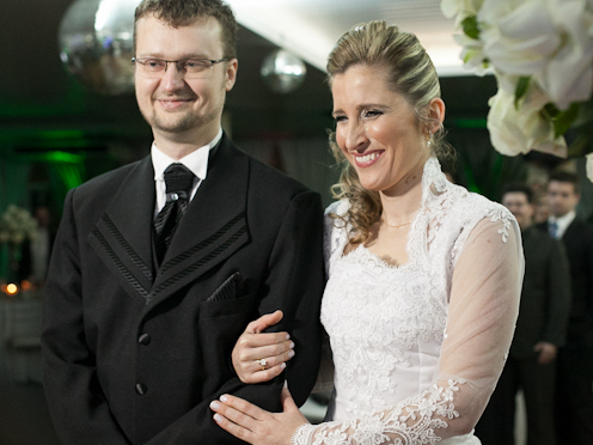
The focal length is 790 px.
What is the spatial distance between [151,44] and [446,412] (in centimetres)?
86

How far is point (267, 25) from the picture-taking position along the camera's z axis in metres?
7.63

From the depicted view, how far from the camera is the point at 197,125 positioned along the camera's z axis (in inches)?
60.6

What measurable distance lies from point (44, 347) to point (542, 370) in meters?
4.37

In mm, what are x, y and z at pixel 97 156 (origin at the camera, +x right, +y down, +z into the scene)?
(-3715, -1238, 14800)

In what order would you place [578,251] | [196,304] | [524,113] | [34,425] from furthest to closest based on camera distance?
1. [578,251]
2. [196,304]
3. [524,113]
4. [34,425]

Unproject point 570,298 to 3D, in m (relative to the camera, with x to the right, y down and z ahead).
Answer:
(1.91, 0.53, 5.42)

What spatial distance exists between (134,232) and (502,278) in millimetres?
701

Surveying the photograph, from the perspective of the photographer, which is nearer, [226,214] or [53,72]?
[226,214]

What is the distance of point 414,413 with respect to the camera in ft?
4.33

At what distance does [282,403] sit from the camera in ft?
4.68

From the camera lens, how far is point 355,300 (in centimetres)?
150

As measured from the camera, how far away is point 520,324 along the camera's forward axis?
5209mm

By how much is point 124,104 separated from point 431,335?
11.1 meters

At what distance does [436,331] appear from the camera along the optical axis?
4.82 feet

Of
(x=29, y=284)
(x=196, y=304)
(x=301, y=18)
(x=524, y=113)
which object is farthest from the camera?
(x=29, y=284)

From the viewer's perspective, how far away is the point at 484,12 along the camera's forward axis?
630 millimetres

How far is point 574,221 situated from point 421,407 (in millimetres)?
4677

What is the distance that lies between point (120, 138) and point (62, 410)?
1347cm

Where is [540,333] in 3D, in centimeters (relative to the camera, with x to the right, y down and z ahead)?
(164, 74, 524)

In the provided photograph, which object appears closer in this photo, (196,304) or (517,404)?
(196,304)

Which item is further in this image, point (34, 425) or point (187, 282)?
point (187, 282)

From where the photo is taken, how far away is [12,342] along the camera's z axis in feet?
25.8
